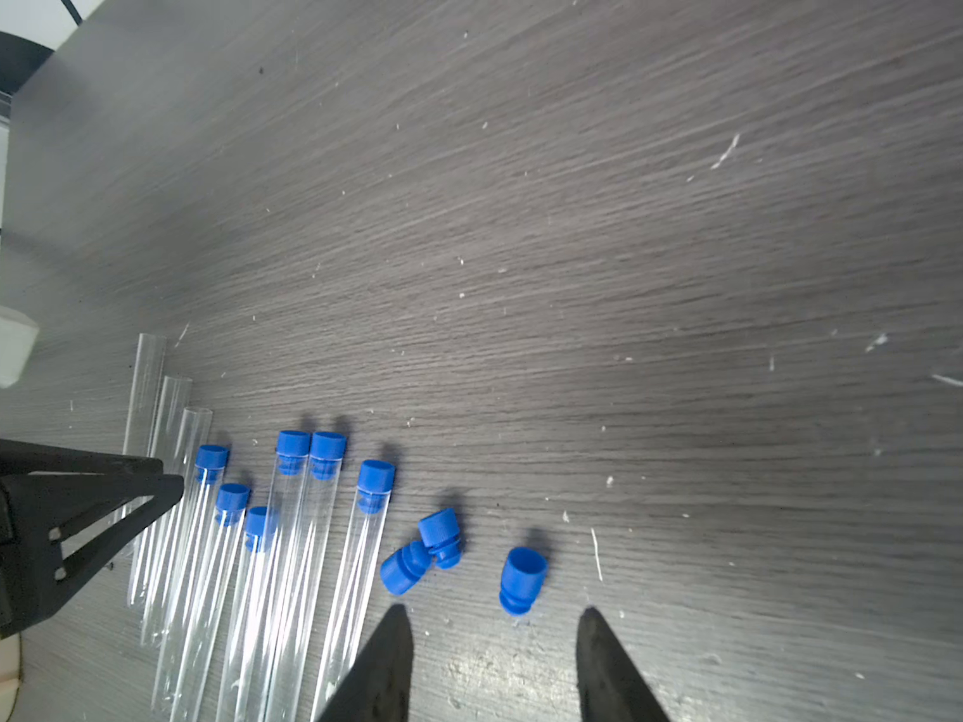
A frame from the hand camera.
* **forward gap from the jaw tips along the gripper's pointing direction to the test tube seen at column 361, row 550:** 9.2 cm.
* **lateral gap from the gripper to the blue stopper seen at column 526, row 565:** 0.6 cm to the right.
* **gripper advance needed to reach the blue stopper seen at column 526, row 565:** 4.9 cm.
